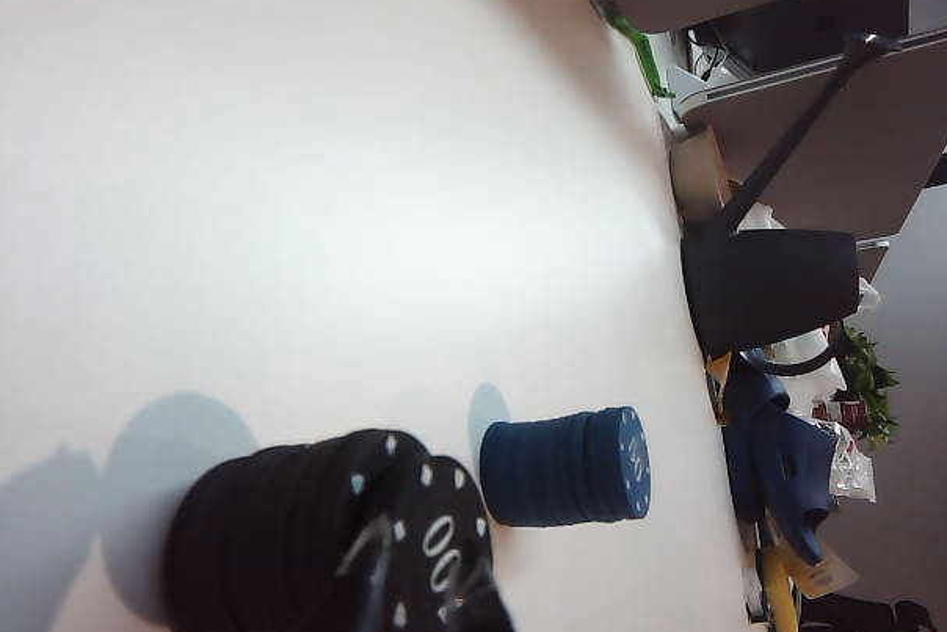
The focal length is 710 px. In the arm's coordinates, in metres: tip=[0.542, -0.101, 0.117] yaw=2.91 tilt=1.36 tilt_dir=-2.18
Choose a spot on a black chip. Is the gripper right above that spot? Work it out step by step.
Black chip: at (427, 508)
Going straight down, the gripper lands at: (90, 611)
Offset right in the image ≈ 0.020 m
Offset up in the image ≈ 0.016 m
Image right, in the arm's axes = (cos(yaw), sin(yaw)) = (cos(2.91), sin(2.91)) = (-0.973, 0.230)
Image up, in the arm's axes = (-sin(yaw), cos(yaw)) = (-0.230, -0.973)
Move = offset right × image right + offset up × image up = 0.020 × (-0.973, 0.230) + 0.016 × (-0.230, -0.973) = (-0.023, -0.011) m
Goal = tip + move = (0.542, -0.101) + (-0.023, -0.011) = (0.519, -0.112) m
Length of the move = √((-0.023)² + (-0.011)²) = 0.025 m
Lined up (within 0.02 m)? 0.025 ≥ 0.02, so no
